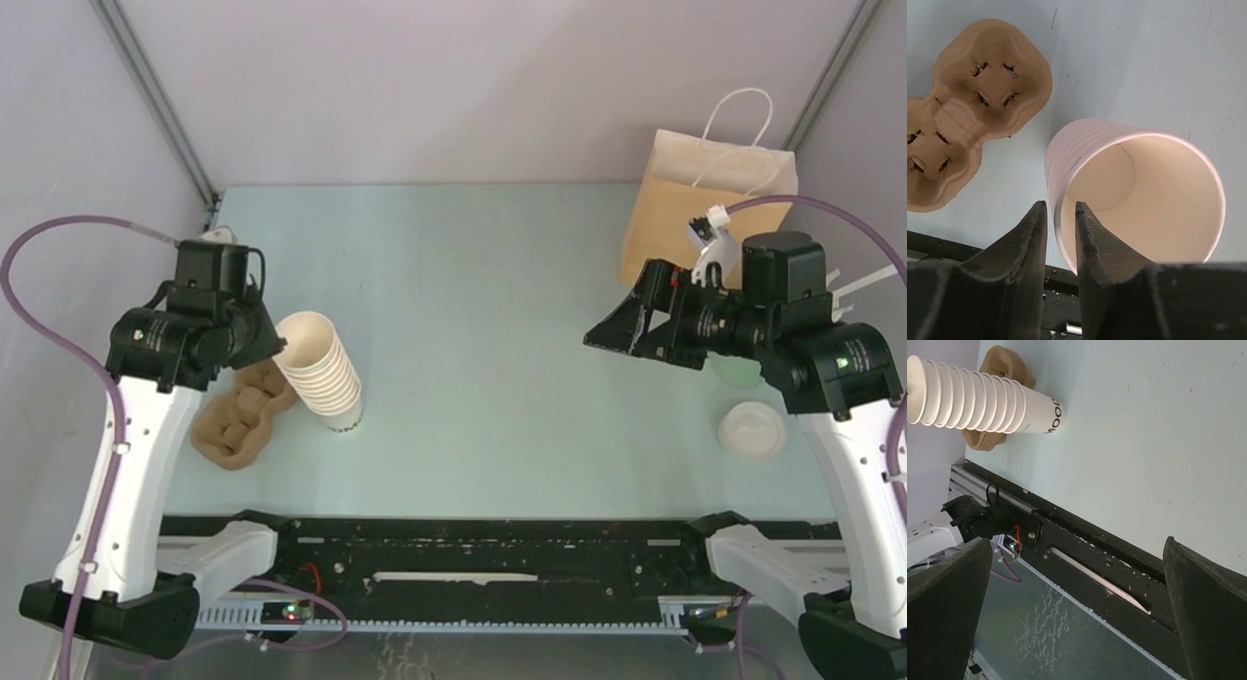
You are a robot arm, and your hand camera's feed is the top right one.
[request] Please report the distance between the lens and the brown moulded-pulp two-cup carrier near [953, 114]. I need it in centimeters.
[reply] Approximately 29.9 centimeters
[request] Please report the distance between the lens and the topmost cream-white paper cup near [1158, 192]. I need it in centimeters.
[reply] Approximately 22.2 centimeters
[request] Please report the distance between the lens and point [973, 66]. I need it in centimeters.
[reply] Approximately 32.0 centimeters
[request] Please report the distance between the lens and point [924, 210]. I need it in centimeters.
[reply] Approximately 31.2 centimeters
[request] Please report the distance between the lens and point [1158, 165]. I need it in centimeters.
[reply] Approximately 21.9 centimeters
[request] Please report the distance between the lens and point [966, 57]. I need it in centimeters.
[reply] Approximately 30.0 centimeters
